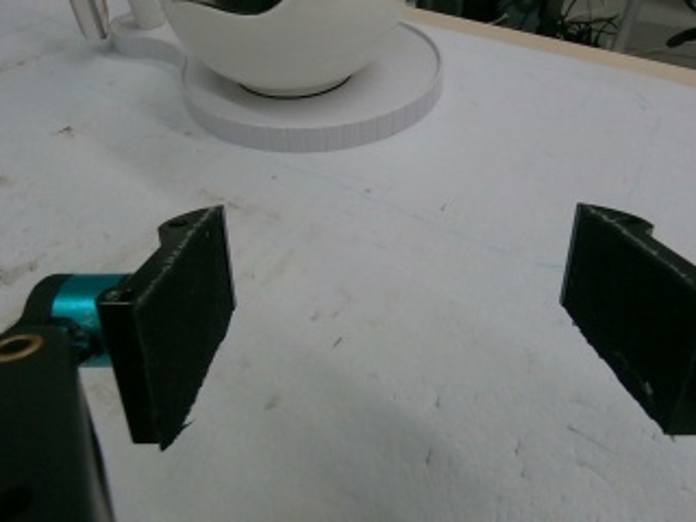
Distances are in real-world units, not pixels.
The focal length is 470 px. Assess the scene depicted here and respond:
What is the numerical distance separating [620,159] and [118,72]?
325 mm

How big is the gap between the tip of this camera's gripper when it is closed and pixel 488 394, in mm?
73

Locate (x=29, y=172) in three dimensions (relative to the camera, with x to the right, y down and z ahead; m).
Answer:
(-0.168, -0.046, 0.252)

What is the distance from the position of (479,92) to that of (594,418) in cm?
21.8

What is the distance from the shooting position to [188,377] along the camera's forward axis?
87 mm

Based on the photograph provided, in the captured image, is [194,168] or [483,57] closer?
[194,168]

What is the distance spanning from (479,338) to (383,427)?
51 millimetres

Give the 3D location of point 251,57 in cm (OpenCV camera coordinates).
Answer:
(-4.9, -10.3, 23.9)

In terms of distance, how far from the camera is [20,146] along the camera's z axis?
27.0 cm

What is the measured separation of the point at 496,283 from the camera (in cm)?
19.5

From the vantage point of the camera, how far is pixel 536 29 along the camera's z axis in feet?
4.845

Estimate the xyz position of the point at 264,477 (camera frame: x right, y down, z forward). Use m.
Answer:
(-0.025, 0.065, 0.142)

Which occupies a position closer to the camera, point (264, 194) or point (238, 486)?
point (238, 486)

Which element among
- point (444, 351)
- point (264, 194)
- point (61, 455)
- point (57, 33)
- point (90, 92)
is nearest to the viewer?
point (61, 455)

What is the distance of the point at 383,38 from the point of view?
25.7 centimetres

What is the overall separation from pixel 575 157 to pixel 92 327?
0.248m

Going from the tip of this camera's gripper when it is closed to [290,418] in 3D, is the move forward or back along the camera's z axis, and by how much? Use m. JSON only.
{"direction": "forward", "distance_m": 0.046}

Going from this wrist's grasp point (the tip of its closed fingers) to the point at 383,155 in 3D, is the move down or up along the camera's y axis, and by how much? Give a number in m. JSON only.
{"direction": "up", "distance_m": 0.064}

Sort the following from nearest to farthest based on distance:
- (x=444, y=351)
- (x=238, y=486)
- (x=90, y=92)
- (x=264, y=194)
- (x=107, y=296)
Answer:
(x=107, y=296) → (x=238, y=486) → (x=444, y=351) → (x=264, y=194) → (x=90, y=92)

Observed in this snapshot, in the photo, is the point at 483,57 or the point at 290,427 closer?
the point at 290,427

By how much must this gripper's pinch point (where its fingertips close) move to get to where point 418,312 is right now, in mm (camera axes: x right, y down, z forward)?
(16, 14, 74)

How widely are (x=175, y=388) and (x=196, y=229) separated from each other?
0.032 metres

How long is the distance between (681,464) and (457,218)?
0.126 m

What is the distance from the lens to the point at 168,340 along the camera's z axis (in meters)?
0.080

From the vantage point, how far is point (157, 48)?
340 millimetres

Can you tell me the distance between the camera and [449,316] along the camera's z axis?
18.5 cm

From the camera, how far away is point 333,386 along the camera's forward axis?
166 mm
